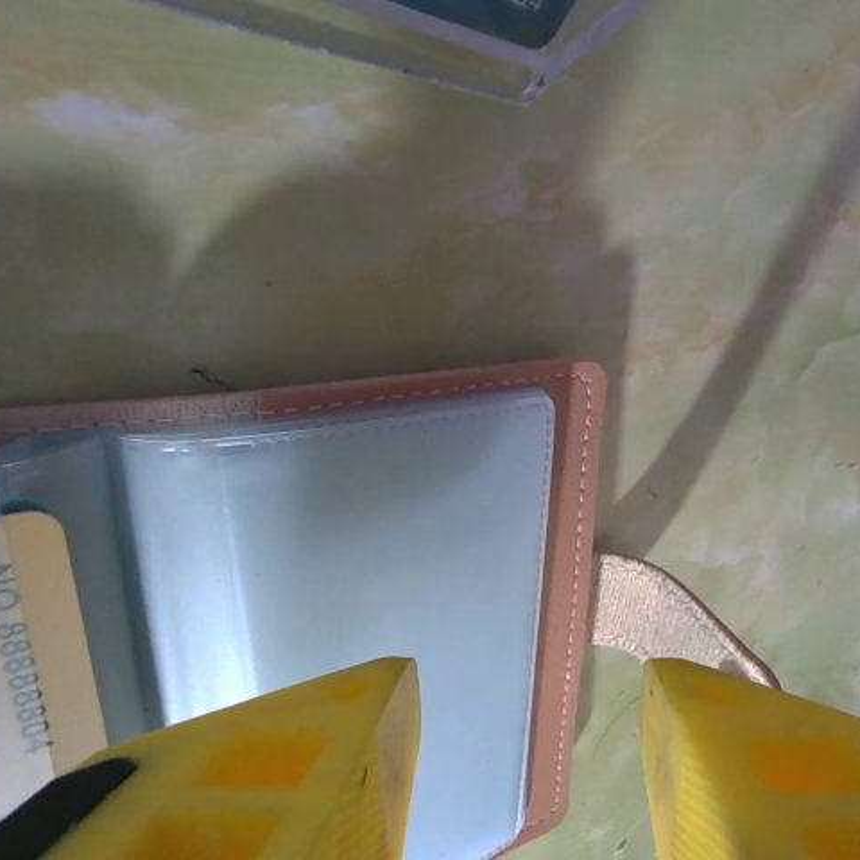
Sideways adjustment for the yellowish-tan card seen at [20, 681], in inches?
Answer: Looks like 2 inches left.
